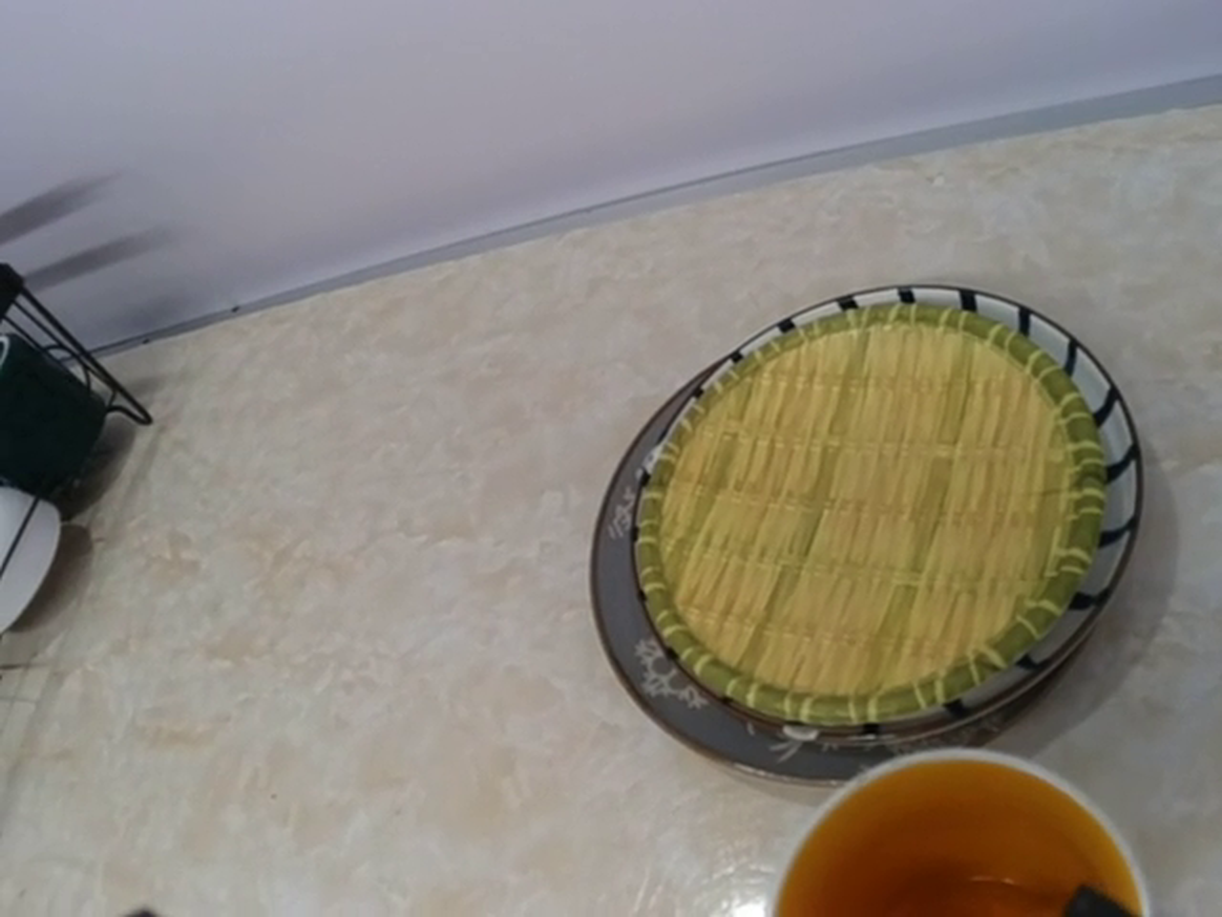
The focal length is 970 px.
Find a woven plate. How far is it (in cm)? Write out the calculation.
Pixel: (825, 497)
Endpoints: (638, 531), (1103, 497)
Size in the image = √((1103 − 638)² + (531 − 497)²) = 466 px
True size ≈ 17.7 cm
Distance = focal length × true size ÷ size in the image = 970 × 17.7 ÷ 466 = 36.8 cm
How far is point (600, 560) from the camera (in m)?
0.412
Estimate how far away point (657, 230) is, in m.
0.560
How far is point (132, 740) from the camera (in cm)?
49.7
